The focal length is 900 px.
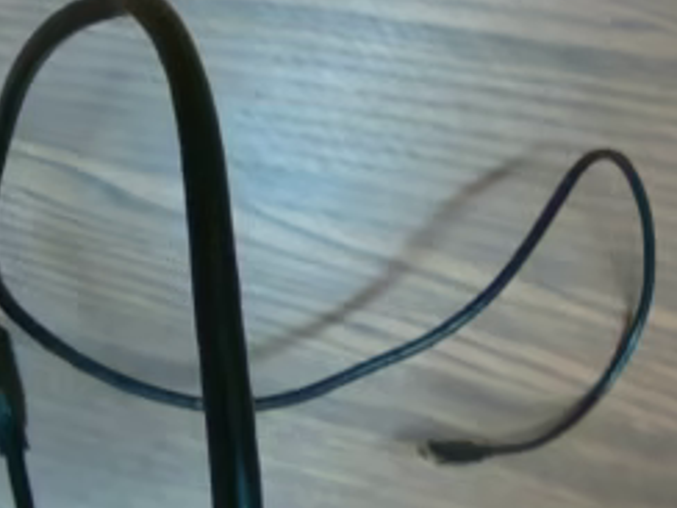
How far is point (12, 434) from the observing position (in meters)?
0.364

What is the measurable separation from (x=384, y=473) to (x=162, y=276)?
132mm

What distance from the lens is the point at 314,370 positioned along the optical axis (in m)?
0.391

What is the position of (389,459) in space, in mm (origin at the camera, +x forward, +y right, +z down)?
(401, 22, 92)

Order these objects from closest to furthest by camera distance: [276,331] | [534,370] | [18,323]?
[18,323]
[276,331]
[534,370]

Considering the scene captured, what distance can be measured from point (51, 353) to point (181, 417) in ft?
0.201

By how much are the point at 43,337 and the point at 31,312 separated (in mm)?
11

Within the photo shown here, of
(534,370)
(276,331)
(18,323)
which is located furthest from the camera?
(534,370)

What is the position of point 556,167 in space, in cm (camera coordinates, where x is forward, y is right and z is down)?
(40.8, 9.4, -3.7)

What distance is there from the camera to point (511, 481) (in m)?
0.414

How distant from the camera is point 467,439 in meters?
0.408

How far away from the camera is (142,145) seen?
36.9 centimetres

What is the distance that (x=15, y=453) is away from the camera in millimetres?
365

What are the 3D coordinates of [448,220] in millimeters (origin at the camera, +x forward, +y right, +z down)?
(399, 46, -14)

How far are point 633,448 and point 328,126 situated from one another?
0.675ft

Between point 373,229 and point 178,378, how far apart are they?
4.13 inches

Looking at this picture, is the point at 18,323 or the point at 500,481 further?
the point at 500,481

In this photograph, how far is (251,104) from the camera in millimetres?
377

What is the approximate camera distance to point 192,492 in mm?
382

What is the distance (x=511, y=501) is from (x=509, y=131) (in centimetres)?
16.6

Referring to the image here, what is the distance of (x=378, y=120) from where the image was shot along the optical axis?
15.34 inches

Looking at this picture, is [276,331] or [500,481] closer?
[276,331]

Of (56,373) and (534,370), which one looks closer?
(56,373)
